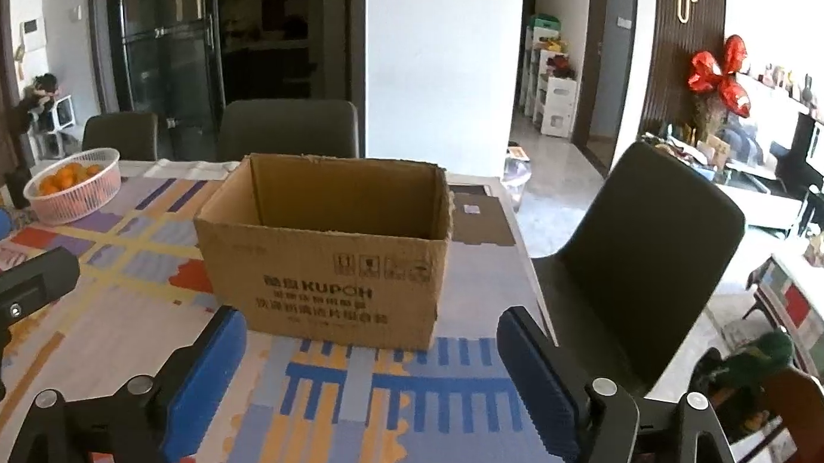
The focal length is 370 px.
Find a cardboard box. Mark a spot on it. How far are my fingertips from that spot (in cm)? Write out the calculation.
Where the fingertips would meet: pixel (375, 307), depth ≈ 12.9 cm
Cardboard box: pixel (322, 249), depth ≈ 29.8 cm
Ahead = object depth − fingertip depth = 29.8 − 12.9 = 16.9 cm
Right of the fingertips ≈ -4.2 cm
Down from the fingertips ≈ -0.2 cm
Distance = √(ahead² + right² + down²) = √(16.9² + (-4.2)² + (-0.2)²) = 17.4 cm
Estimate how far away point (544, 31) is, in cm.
332.7
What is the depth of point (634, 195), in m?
0.61
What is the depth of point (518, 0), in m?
1.15
